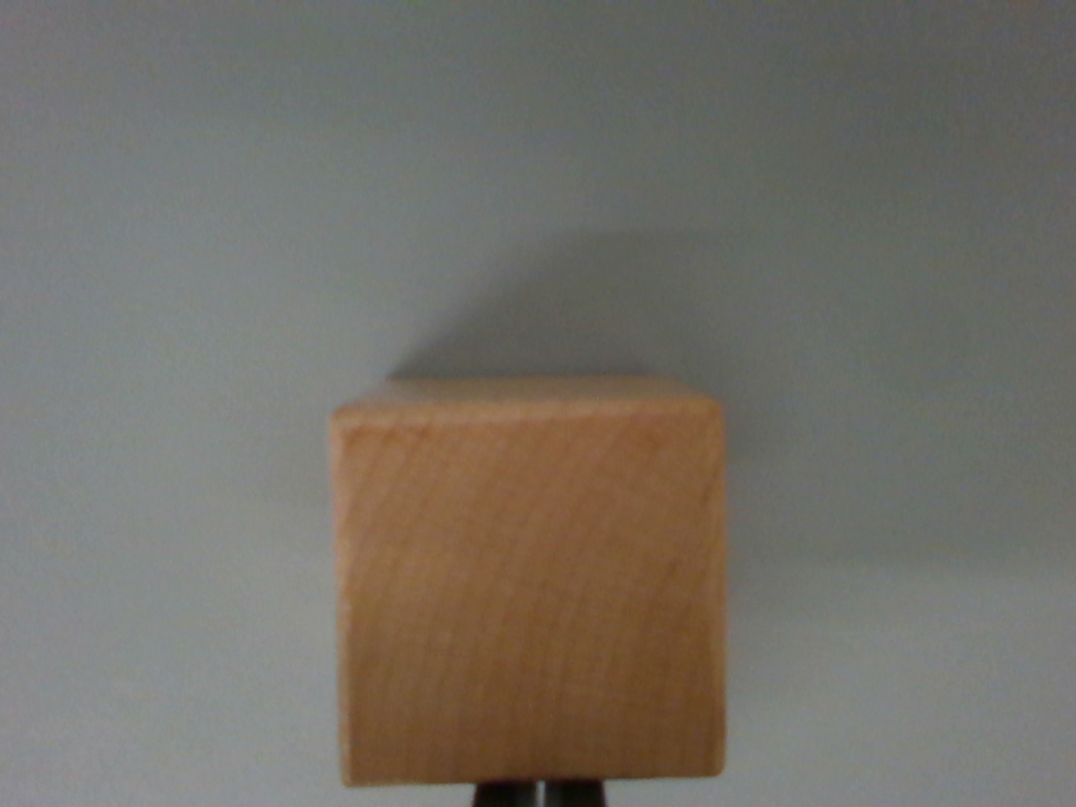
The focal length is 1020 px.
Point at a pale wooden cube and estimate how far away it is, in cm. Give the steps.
Position in the image: (532, 522)
Endpoints: (337, 583), (724, 575)
Apparent size = sqrt((724 - 337)**2 + (583 - 575)**2) = 387 px
Physical size ~ 4.3 cm
Distance from the camera = focal length * physical size / apparent size = 1020 * 4.3 / 387 = 11.3 cm
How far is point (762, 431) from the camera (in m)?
0.15
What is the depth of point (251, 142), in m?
0.14
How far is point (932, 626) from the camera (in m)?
0.16
